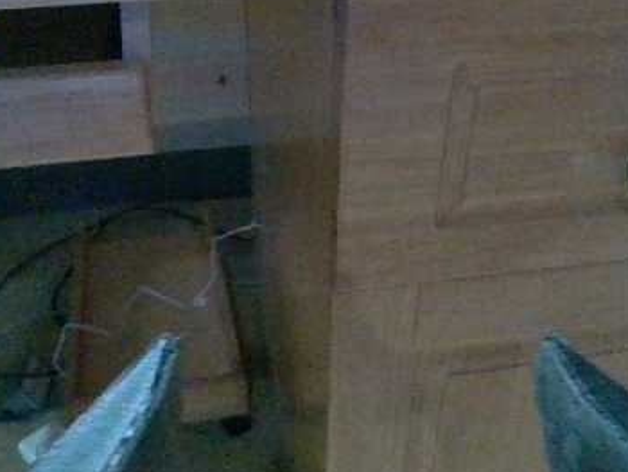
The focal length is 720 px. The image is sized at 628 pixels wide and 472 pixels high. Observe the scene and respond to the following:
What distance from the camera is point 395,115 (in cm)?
40.0

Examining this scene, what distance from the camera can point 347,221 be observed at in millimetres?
438

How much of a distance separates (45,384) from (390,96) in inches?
37.77

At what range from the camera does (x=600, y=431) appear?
0.278 feet

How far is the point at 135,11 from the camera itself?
34.6 cm

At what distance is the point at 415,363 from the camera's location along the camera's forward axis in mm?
520

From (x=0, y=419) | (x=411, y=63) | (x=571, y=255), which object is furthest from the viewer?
(x=0, y=419)

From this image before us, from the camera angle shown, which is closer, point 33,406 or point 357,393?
point 357,393

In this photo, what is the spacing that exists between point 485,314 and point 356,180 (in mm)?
153

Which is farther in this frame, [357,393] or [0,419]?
[0,419]

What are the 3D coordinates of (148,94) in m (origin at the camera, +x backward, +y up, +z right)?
(-0.372, 0.075, -0.088)

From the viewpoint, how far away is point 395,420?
1.813ft

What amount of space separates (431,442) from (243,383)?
538 millimetres

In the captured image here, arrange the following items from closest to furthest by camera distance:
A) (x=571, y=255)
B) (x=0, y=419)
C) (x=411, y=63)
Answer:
(x=411, y=63), (x=571, y=255), (x=0, y=419)

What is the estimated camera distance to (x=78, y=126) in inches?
14.16

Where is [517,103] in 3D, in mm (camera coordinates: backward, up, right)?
(-410, 76, 117)

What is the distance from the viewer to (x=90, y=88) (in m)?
0.353

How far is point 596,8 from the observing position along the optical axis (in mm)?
384

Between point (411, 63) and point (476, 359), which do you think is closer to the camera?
point (411, 63)

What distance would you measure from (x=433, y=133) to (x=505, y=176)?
5.9 centimetres

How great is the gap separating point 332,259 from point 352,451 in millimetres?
186

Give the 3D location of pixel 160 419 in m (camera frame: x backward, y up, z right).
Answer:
(-0.087, -0.022, -0.019)

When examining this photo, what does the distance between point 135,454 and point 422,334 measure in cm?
43.8
